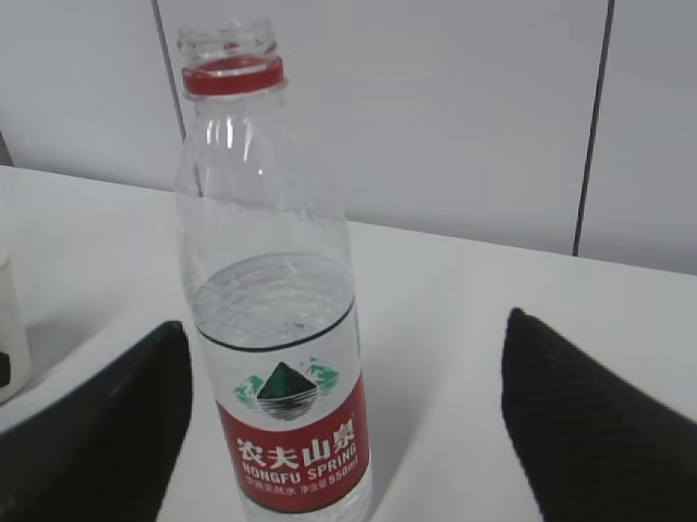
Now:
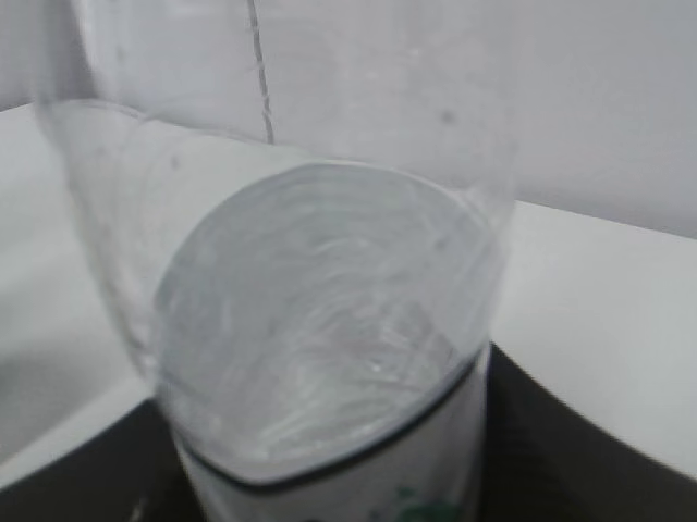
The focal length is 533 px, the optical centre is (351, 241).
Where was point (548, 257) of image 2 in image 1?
[407, 266]
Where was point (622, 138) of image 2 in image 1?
[448, 182]
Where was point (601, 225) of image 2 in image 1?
[441, 241]
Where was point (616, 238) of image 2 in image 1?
[450, 249]
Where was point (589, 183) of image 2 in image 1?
[432, 212]
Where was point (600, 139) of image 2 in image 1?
[435, 183]
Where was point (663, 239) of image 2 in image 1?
[478, 247]
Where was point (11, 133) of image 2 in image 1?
out of view
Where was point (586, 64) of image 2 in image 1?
[419, 136]
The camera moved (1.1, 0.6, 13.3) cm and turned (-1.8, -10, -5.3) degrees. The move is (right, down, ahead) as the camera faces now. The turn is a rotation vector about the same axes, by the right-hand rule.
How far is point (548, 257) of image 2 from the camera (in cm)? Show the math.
Match in image 1: (407, 266)
Lens distortion: small
With the camera's turn undone = (407, 266) rotated by (1.8, 10, 5.3) degrees = (502, 259)
Parallax in x = 502 − 548 = -46 px
Pixels from centre = 502 − 351 = 151 px
Depth = (focal length × move right − pixels from centre × move ahead) / parallax = (533 × 1.1 − 151 × 13.3) / (-46) = (586.3 − 2008.3) / (-46) = -1422 / (-46) = 30.9 cm
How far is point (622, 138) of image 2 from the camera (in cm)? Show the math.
Match in image 1: (448, 182)
Lens distortion: small
With the camera's turn undone = (448, 182) rotated by (1.8, 10, 5.3) degrees = (555, 176)
Parallax in x = 555 − 622 = -67 px
Pixels from centre = 555 − 351 = 204 px
Depth = (focal length × move right − pixels from centre × move ahead) / parallax = (533 × 1.1 − 204 × 13.3) / (-67) = (586.3 − 2713.2) / (-67) = -2126.9 / (-67) = 31.7 cm
